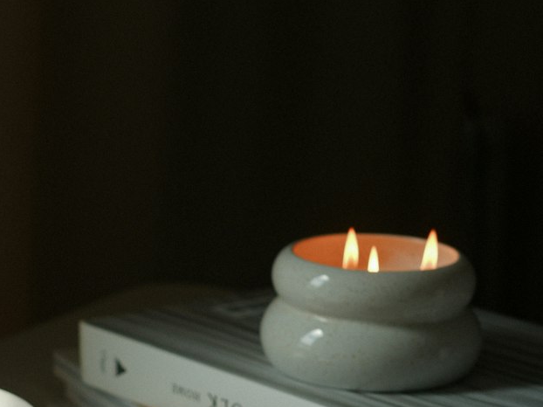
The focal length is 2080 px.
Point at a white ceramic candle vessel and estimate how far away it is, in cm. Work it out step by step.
Pixel: (370, 315)
Edge pixels: (265, 310), (477, 323)
Apparent span = √((477 − 265)² + (323 − 310)²) = 212 px
Physical span ≈ 10.7 cm
Depth = focal length × physical span / apparent span = 2080 × 10.7 / 212 = 105.0 cm
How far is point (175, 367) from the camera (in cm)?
112.1
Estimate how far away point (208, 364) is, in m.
1.10
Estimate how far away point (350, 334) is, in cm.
104.4
